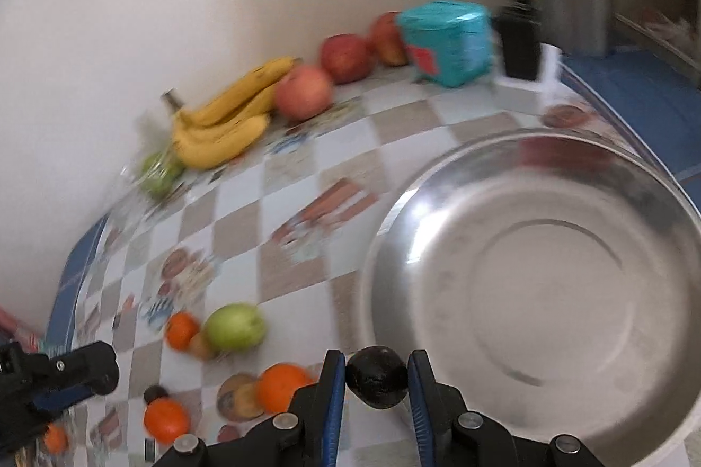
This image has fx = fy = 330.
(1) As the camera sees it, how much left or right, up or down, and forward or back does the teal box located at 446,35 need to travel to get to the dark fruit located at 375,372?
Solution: Left: 72 millimeters, down: 274 millimeters, back: 131 millimeters.
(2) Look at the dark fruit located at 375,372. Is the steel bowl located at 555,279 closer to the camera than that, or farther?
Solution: Farther.
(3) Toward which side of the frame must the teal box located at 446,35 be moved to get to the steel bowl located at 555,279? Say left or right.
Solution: Right.
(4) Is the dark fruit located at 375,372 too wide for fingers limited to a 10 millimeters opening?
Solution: Yes.
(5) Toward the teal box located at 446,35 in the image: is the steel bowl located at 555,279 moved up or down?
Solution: Up.
